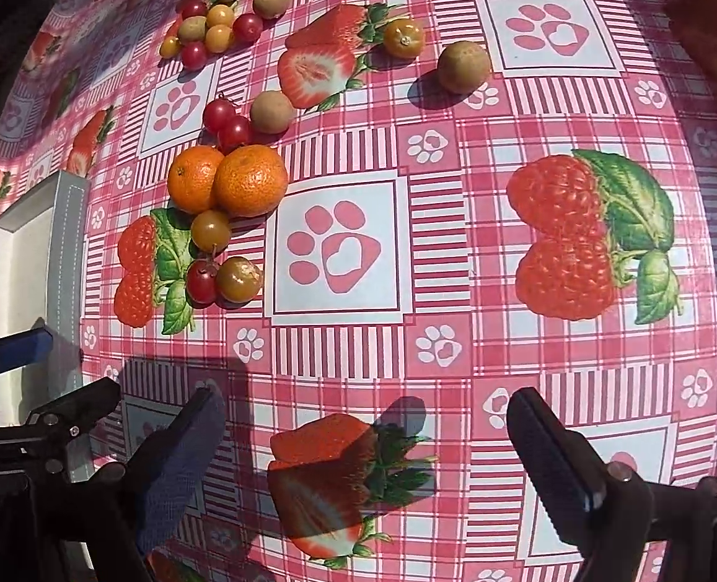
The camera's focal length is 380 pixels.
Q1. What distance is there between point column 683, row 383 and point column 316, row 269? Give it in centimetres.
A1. 19.0 cm

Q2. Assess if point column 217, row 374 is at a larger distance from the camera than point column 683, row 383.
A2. yep

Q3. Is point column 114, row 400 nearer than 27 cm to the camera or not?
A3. yep

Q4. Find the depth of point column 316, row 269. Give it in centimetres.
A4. 18.6 cm

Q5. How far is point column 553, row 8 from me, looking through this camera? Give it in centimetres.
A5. 16.0 cm

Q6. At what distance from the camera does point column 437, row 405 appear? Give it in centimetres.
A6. 16.4 cm

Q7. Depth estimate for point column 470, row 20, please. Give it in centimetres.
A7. 17.6 cm

